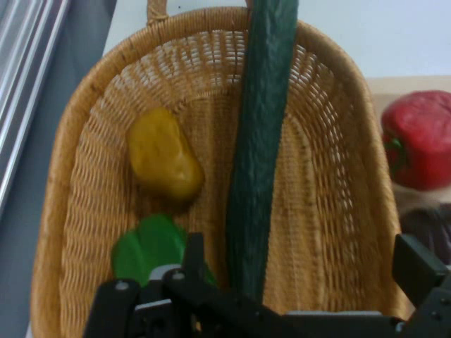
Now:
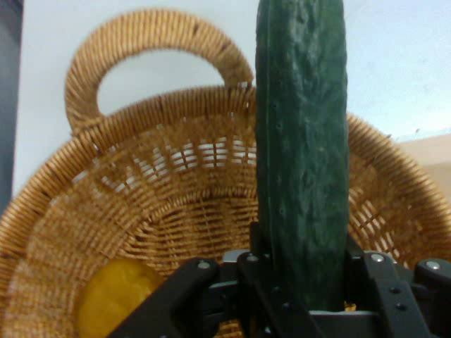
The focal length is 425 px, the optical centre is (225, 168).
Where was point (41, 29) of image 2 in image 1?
out of view
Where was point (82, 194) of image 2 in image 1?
[144, 70]
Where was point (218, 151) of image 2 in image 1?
[237, 56]
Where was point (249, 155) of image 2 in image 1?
hidden
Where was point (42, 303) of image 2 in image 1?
[105, 132]
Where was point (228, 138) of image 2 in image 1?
[245, 47]
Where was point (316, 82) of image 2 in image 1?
out of view
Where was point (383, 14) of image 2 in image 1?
out of view
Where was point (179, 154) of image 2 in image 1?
[211, 55]
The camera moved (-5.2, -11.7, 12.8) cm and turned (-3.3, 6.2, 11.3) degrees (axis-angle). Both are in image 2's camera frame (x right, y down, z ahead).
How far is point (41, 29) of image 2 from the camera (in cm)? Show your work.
Same point in image 1: out of view, so can't triangulate
Depth ≈ 39.4 cm
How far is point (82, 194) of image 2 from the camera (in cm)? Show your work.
Same point in image 1: (144, 70)
Lens distortion: small
Without the rotation = (144, 70) rotated by (3.3, -6.2, -11.3) degrees = (73, 64)
Shift in y = 64 - 194 = -130 px
Pixels from centre = 64 - 168 = -104 px
Depth = (focal length * move down - pixels from centre * move ahead) / shift = (425 * (-11.7) - (-104) * 12.8) / (-130) = (-4972.5 - (-1331.2)) / (-130) = -3641.3 / (-130) = 28.0 cm
